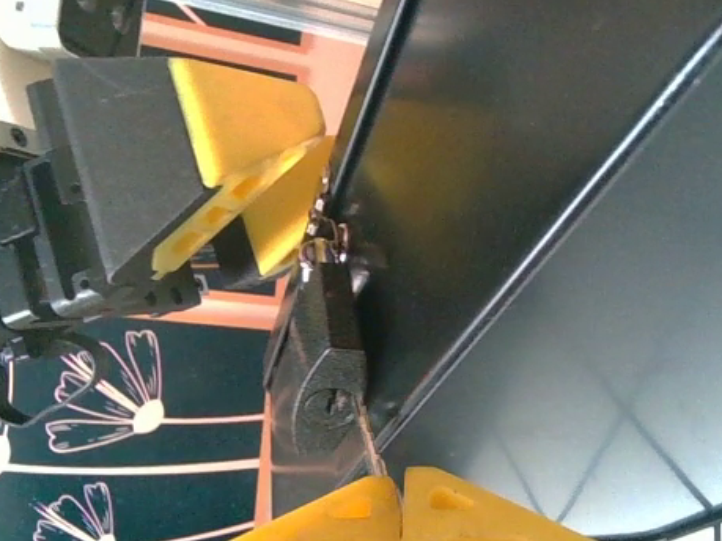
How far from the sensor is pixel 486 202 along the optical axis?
0.105 m

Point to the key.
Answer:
[370, 447]

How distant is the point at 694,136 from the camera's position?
0.229ft

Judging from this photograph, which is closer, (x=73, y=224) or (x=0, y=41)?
(x=73, y=224)

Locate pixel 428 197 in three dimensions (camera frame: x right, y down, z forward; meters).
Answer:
(0.014, -0.015, 0.127)

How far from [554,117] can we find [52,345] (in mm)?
203

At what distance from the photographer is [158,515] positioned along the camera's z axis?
717mm

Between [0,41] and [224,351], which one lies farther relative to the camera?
[224,351]

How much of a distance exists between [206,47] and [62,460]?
537mm

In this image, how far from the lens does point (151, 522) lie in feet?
2.341

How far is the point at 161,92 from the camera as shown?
0.157 metres

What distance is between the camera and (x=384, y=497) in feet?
0.266

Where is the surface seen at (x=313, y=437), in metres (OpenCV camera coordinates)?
(-0.013, 0.046, 0.169)

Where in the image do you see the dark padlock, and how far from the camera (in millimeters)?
(315,362), 152 millimeters

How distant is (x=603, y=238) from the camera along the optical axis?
8.5 cm

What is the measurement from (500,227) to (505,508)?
4.5 cm

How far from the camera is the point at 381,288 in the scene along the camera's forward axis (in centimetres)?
15.1

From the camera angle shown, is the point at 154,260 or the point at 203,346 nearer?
the point at 154,260

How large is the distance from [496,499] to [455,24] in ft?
0.269
